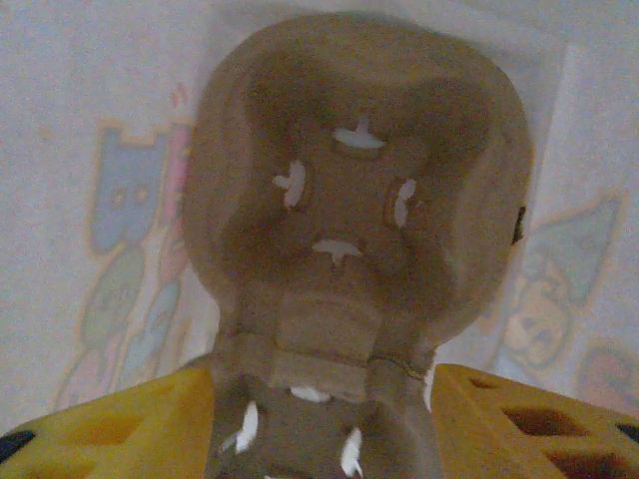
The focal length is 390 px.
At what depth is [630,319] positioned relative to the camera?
0.18m

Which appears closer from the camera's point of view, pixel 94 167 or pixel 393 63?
pixel 393 63

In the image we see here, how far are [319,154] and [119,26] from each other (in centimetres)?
10.6

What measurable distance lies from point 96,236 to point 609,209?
0.786 ft

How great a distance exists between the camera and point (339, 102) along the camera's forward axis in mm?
130

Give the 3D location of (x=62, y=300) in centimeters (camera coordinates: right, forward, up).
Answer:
(-13.3, 20.5, -3.2)

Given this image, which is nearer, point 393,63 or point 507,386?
point 507,386

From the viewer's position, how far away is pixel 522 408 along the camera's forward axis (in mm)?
70

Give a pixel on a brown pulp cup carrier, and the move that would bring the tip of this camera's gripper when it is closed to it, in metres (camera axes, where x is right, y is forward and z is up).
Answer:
(354,190), offset (0.013, 0.053, 0.054)

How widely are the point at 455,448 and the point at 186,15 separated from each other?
18.1 cm

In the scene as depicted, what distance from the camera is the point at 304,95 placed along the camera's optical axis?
0.13 metres

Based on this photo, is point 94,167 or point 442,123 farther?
point 94,167

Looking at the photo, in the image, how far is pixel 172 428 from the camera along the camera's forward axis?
0.227 feet

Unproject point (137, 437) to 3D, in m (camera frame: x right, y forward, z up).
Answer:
(-0.028, 0.062, -0.031)

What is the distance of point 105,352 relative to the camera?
0.696 feet

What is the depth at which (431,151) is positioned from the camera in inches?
5.43

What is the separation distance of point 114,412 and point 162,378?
0.01 metres

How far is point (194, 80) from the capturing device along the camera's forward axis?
16.9 cm
